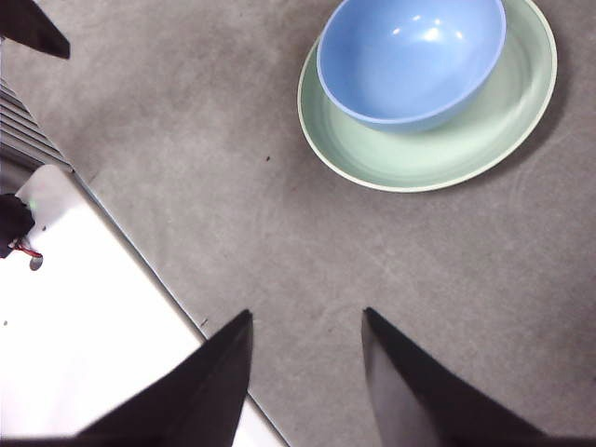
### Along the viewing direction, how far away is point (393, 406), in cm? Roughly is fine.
9

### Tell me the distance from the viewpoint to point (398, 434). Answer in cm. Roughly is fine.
9

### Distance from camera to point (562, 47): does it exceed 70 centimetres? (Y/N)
N

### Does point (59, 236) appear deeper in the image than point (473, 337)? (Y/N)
Y

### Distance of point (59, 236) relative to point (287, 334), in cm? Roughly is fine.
29

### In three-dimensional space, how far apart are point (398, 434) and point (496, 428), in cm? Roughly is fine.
3

